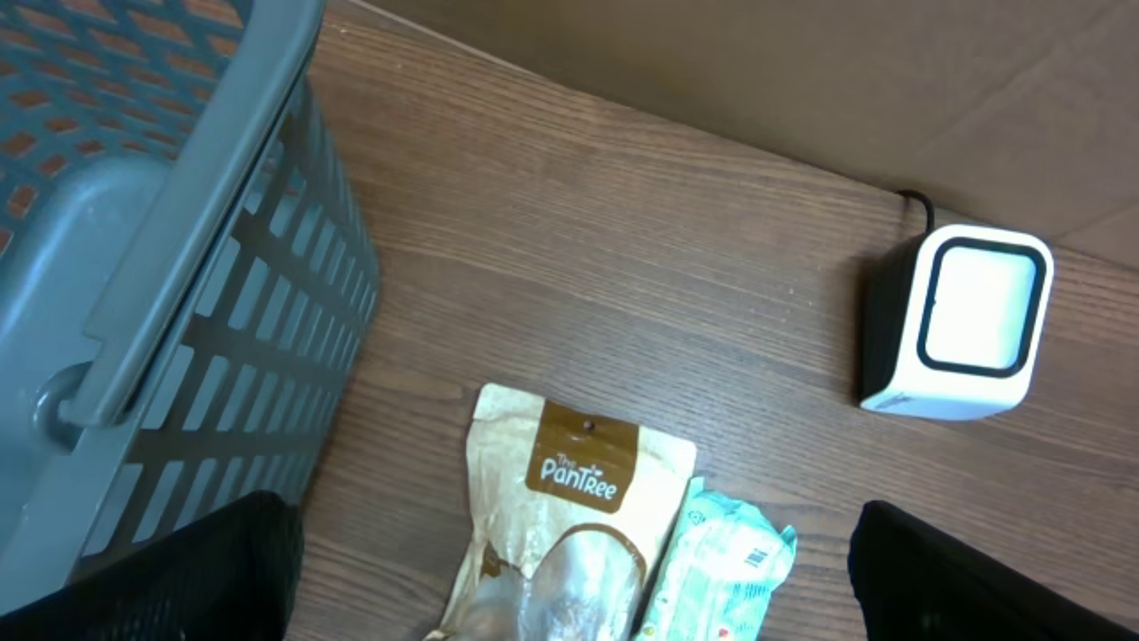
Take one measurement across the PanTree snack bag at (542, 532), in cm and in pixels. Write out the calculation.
Physical span ≈ 12.2 cm
Edge pixels: (472, 514), (654, 562)
Span in pixels = sqrt((654 - 472)^2 + (562 - 514)^2) = 188 px
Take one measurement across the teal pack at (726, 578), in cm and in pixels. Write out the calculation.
Physical span ≈ 7.5 cm
Edge pixels: (665, 557), (771, 594)
Span in pixels = sqrt((771 - 665)^2 + (594 - 557)^2) = 112 px
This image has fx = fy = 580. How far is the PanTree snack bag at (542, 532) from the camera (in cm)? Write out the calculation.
Distance from the camera = focal length * physical span / span in pixels = 580 * 12.2 / 188 = 37.6 cm
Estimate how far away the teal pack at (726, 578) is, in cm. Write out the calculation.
Distance from the camera = focal length * physical span / span in pixels = 580 * 7.5 / 112 = 38.8 cm
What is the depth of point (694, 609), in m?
0.362
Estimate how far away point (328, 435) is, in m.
0.394
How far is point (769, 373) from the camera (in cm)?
42.3
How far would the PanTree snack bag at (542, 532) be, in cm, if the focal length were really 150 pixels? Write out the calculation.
Distance from the camera = focal length * physical span / span in pixels = 150 * 12.2 / 188 = 9.7 cm
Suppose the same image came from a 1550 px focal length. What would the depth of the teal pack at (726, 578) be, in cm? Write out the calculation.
Distance from the camera = focal length * physical span / span in pixels = 1550 * 7.5 / 112 = 103.8 cm
